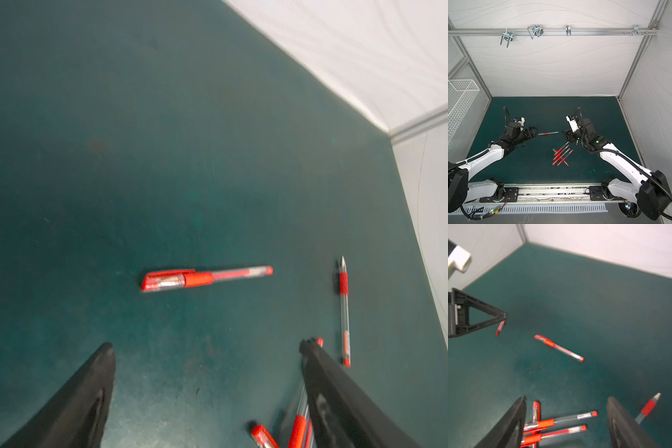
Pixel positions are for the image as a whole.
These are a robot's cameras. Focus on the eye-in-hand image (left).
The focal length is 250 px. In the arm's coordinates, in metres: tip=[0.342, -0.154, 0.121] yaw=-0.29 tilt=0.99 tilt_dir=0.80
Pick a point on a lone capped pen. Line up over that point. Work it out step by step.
Lone capped pen: at (201, 278)
Where the gripper would land: (119, 339)
Gap right in the image: about 0.066 m
Gap up in the image: about 0.044 m
Image right, in the arm's axes = (cos(yaw), sin(yaw)) = (cos(-0.29), sin(-0.29)) = (0.958, -0.286)
Image up, in the arm's axes = (-sin(yaw), cos(yaw)) = (0.286, 0.958)
Move = gap right * image right + gap up * image up = 0.066 * (0.958, -0.286) + 0.044 * (0.286, 0.958) = (0.076, 0.023) m
Target = tip + move = (0.342, -0.154) + (0.076, 0.023) = (0.418, -0.131) m
Distance to move = sqrt(0.076^2 + 0.023^2) = 0.079 m
Lined up to begin with (within 0.02 m)? 0.079 >= 0.02, so no
